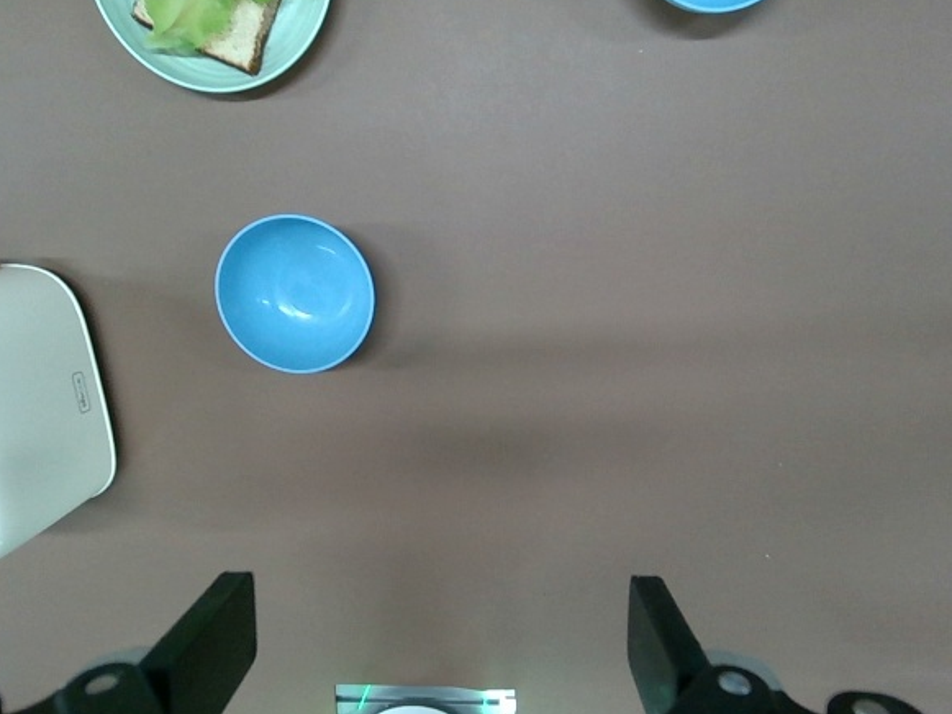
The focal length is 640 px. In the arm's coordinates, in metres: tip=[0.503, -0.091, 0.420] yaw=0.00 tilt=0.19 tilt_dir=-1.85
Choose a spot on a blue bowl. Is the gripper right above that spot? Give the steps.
Blue bowl: at (292, 280)
Spot straight below the gripper: (498, 291)
Offset right in the picture ≈ -0.183 m
Offset up in the picture ≈ 0.015 m
Picture right, in the arm's axes = (cos(yaw), sin(yaw)) = (cos(0.00), sin(0.00)) = (1.000, 0.000)
Picture up, in the arm's axes = (-sin(yaw), cos(yaw)) = (0.000, 1.000)
Move = offset right × picture right + offset up × picture up = -0.183 × (1.000, 0.000) + 0.015 × (0.000, 1.000) = (-0.183, 0.015) m
Goal = tip + move = (0.503, -0.091) + (-0.183, 0.015) = (0.320, -0.076) m
Distance to move = √((-0.183)² + 0.015²) = 0.184 m
Lined up (within 0.02 m)? 0.184 ≥ 0.02, so no
